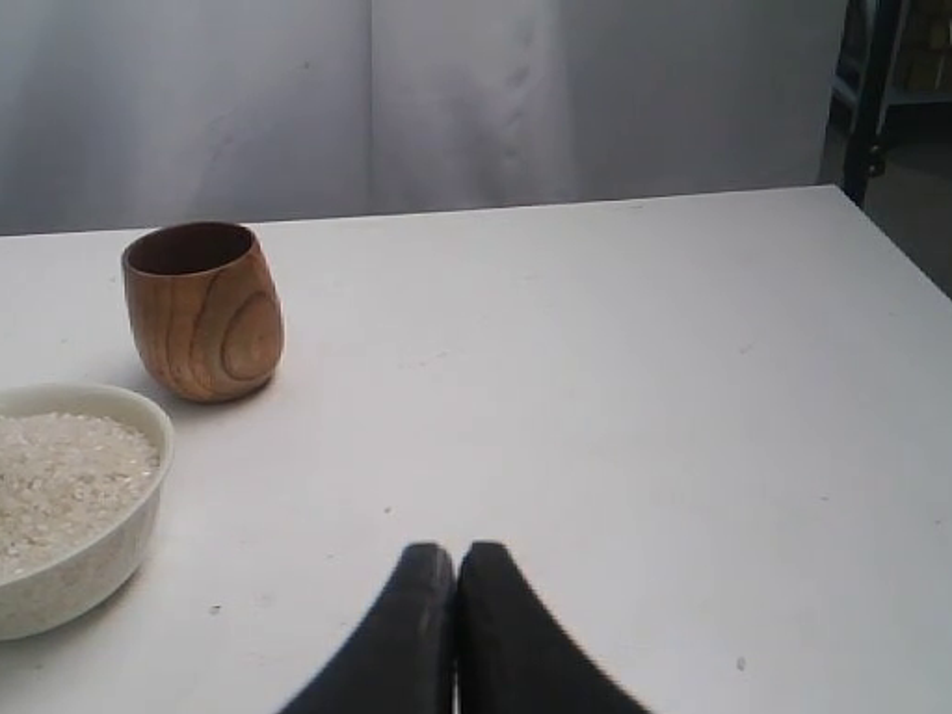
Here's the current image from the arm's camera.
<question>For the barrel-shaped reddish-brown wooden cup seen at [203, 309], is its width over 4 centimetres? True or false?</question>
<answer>True.</answer>
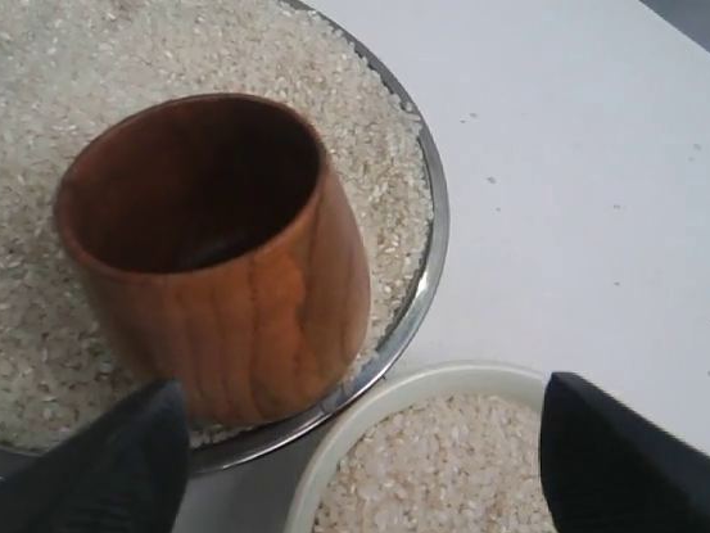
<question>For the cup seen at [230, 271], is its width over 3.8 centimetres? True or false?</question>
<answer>True.</answer>
